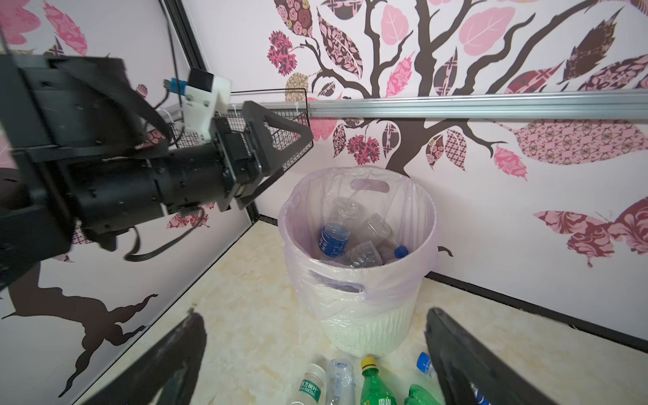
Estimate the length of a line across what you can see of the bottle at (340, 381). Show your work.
Actual span ≈ 5.6 cm
Opposite edges: (327, 381), (354, 381)
Apparent span = 354 - 327 = 27 px
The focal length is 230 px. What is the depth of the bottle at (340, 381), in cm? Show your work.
Distance from the camera = focal length × actual span / apparent span = 230 × 5.6 / 27 = 47.7 cm
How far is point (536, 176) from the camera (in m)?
0.418
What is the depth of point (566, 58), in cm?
31.9
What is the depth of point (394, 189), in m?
0.482
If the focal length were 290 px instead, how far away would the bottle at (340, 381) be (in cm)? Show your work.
Distance from the camera = focal length × actual span / apparent span = 290 × 5.6 / 27 = 60.1 cm
